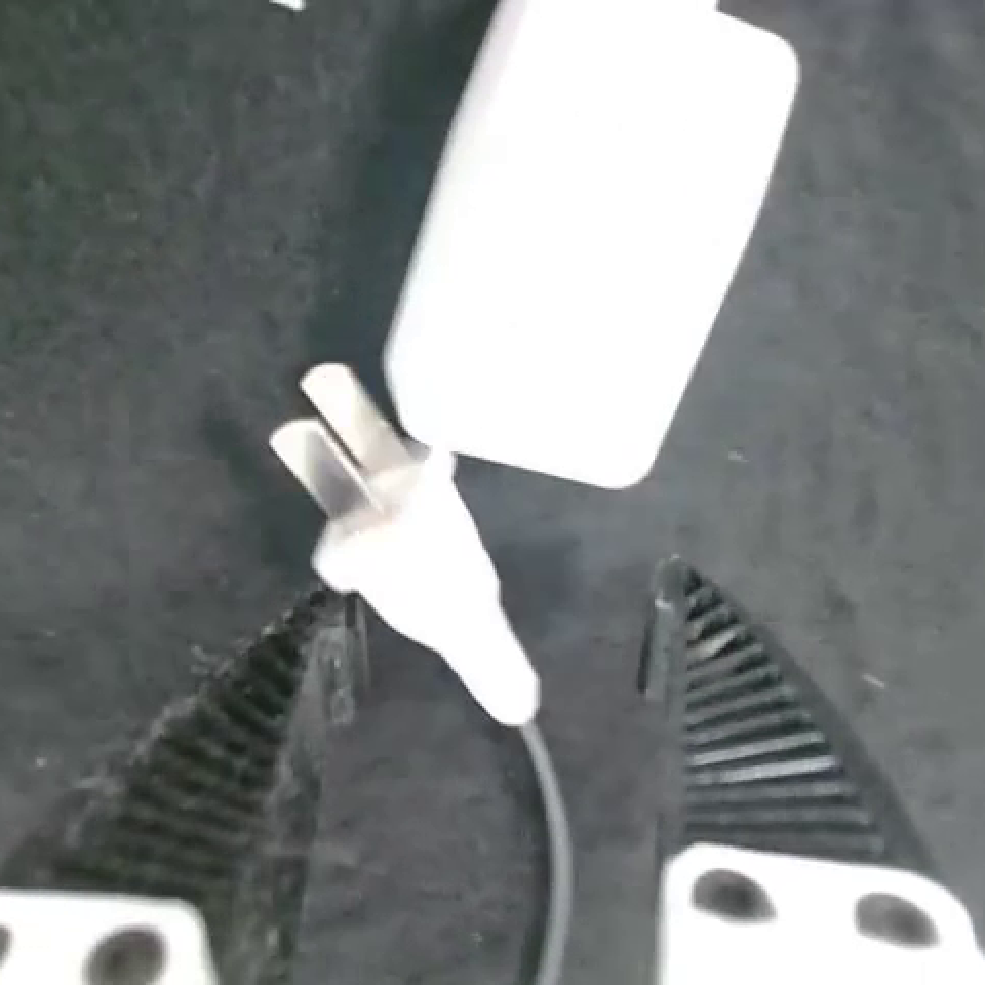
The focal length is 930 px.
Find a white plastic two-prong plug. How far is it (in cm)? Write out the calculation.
Location: (401, 544)
Edges: (327, 581), (475, 524)
Size in the image = √((475 − 327)² + (581 − 524)²) = 159 px
True size ≈ 2.1 cm
Depth = focal length × true size ÷ size in the image = 930 × 2.1 ÷ 159 = 12.3 cm
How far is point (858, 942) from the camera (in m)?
0.073
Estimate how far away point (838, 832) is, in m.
0.086
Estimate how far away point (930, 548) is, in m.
0.148
